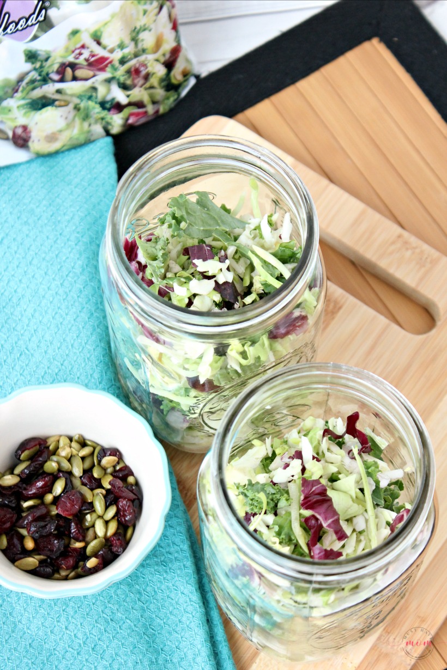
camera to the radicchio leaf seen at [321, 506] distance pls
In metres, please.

0.404 metres

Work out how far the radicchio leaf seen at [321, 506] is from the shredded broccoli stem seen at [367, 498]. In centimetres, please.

2.0 centimetres

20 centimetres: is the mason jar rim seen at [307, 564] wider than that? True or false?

False

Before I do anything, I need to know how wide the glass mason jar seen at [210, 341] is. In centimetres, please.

9.5 centimetres

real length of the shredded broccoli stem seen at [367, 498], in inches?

1.6 inches

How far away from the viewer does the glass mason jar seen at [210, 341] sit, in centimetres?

42.2 centimetres

